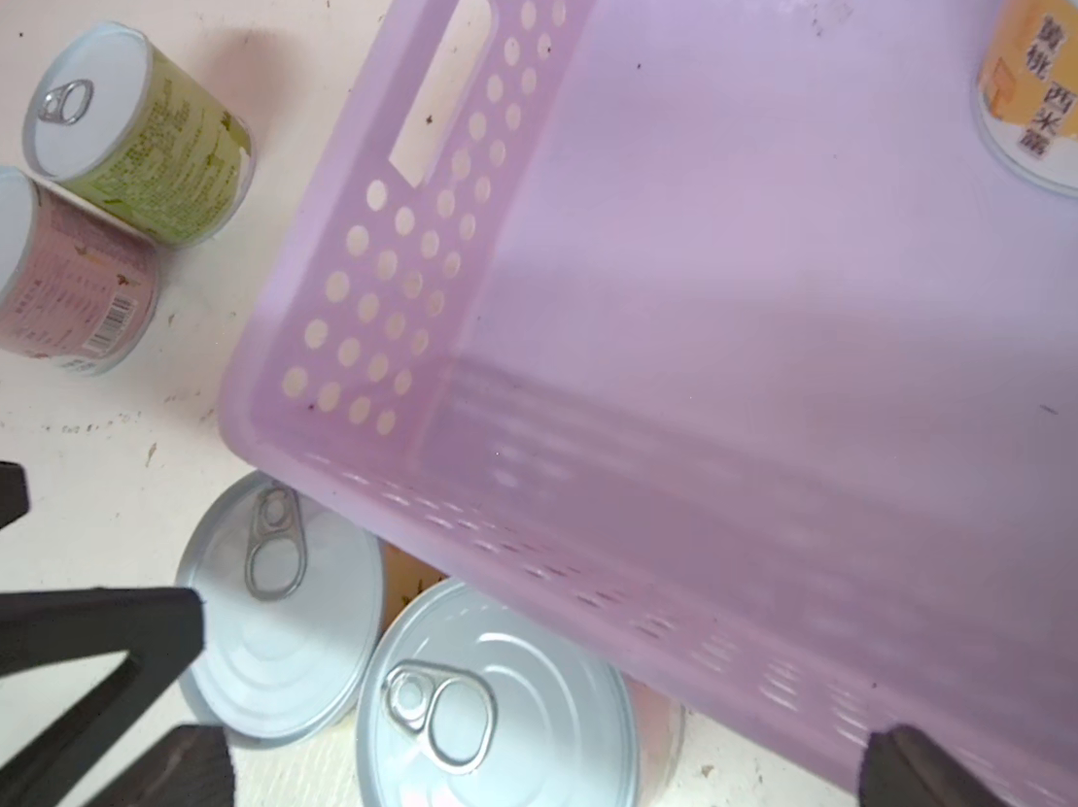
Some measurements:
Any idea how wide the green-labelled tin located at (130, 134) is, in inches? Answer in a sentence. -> Measured across, the green-labelled tin located at (130, 134) comes to 2.7 in.
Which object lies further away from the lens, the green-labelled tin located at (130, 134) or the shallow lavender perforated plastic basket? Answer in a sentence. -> From the camera's viewpoint, the farther of the green-labelled tin located at (130, 134) and the shallow lavender perforated plastic basket is the green-labelled tin.
